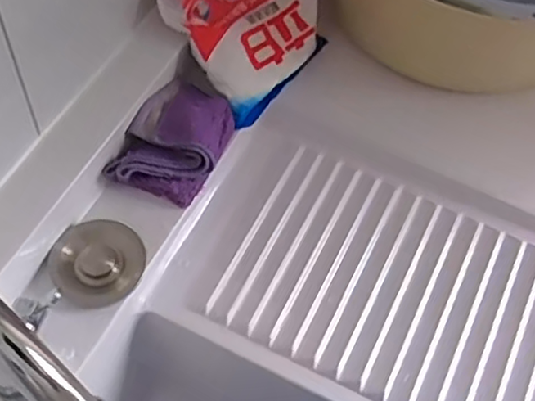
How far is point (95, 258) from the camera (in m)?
0.55
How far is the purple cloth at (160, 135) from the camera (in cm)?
62.3
